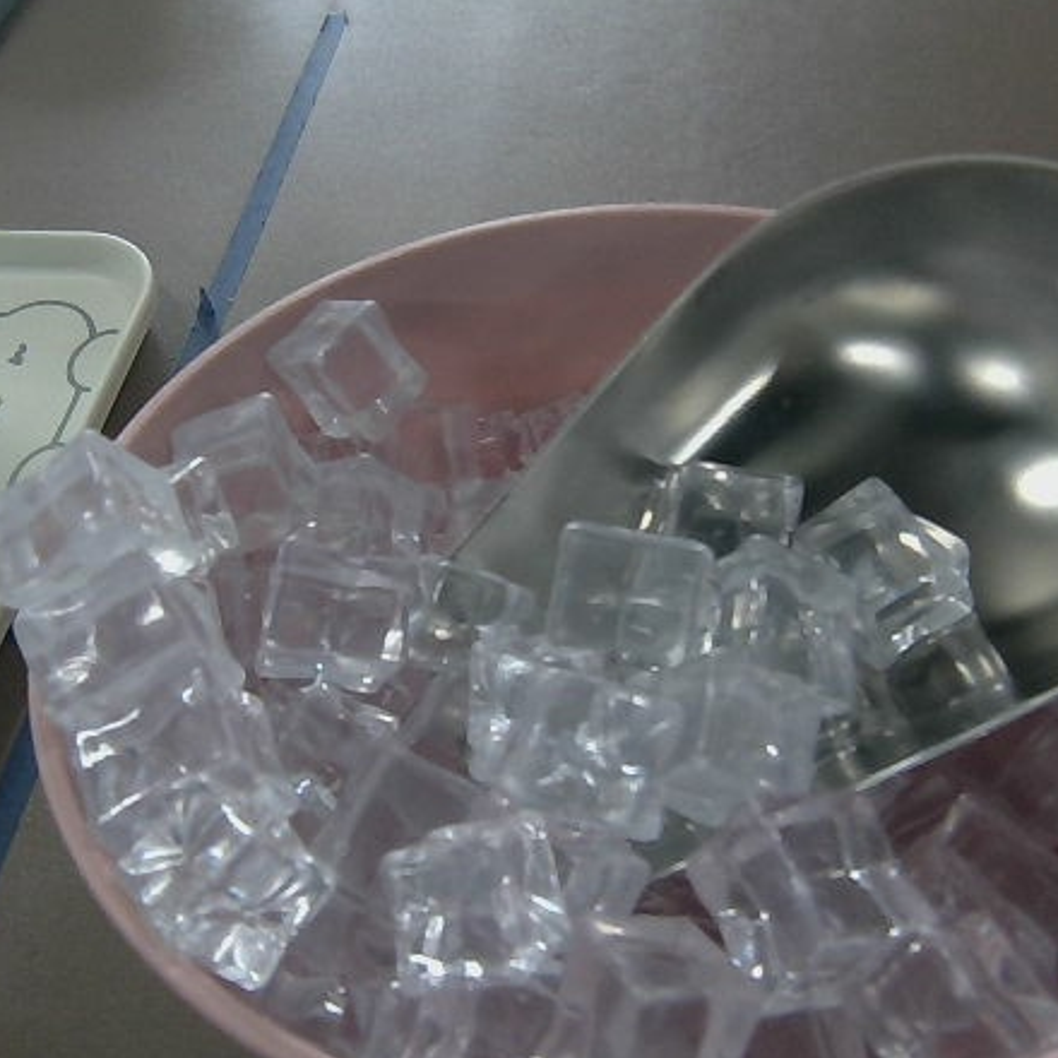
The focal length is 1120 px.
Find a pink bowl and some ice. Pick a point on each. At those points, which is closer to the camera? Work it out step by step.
Pink bowl: at (518, 311), depth ~ 26.5 cm
Ice: at (342, 359), depth ~ 24.0 cm
Depths: 24.0 < 26.5
Answer: ice
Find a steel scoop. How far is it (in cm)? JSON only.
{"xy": [1030, 342], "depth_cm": 18.5}
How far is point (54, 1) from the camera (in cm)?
51.9
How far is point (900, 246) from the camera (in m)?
0.194
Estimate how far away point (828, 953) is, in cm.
16.4
